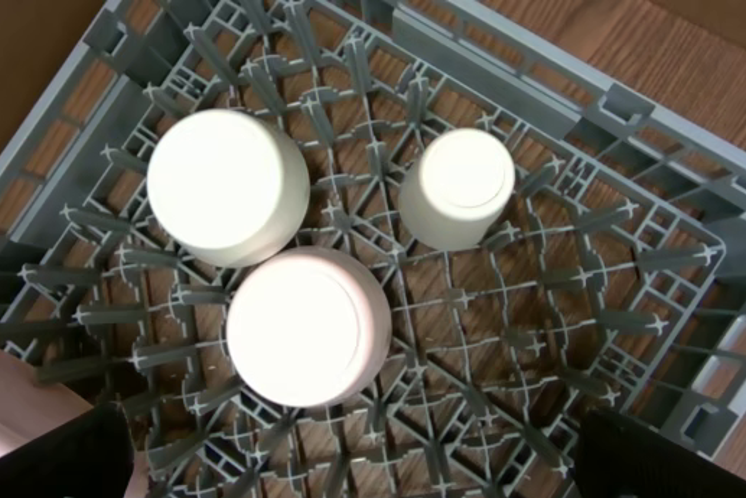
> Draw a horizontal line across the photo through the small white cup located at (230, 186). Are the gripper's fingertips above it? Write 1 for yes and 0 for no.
0
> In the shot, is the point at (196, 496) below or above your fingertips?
below
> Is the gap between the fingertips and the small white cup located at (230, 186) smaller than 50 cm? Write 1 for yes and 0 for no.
1
